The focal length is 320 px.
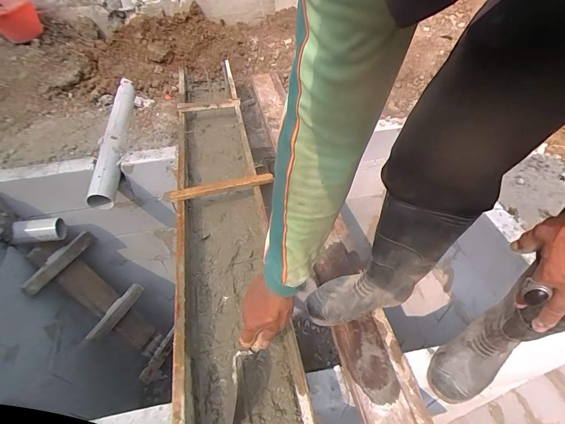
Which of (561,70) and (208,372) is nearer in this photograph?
(561,70)

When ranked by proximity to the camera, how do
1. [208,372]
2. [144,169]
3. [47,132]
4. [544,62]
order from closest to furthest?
[544,62], [208,372], [144,169], [47,132]

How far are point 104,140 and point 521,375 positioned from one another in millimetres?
1638

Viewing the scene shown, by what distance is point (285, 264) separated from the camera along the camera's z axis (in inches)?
18.21

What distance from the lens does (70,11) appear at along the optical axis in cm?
187.8

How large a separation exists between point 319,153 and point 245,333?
34.1 cm

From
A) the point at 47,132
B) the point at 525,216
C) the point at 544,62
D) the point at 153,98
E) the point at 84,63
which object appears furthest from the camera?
the point at 84,63

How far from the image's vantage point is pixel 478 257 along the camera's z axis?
41.39 inches

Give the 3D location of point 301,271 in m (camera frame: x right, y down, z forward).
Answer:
(0.027, 0.085, 0.469)

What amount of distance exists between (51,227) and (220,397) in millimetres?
1034

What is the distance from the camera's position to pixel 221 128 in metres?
1.216

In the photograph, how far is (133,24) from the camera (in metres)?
1.730

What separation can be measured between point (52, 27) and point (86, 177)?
1.165 metres

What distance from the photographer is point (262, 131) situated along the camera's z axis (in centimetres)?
132.8

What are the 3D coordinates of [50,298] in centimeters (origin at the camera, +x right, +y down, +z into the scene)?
(-95.2, 35.4, 133.0)

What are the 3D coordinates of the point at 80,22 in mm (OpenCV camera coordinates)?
(-1145, -1070, 1838)

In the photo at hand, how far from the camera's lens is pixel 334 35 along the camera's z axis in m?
0.271

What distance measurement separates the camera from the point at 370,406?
2.117ft

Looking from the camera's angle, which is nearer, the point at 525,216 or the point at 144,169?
the point at 525,216

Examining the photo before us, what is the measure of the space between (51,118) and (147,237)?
665mm

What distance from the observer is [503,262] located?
98.8 centimetres

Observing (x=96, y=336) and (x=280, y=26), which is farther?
(x=280, y=26)

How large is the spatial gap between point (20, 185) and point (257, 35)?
4.316ft
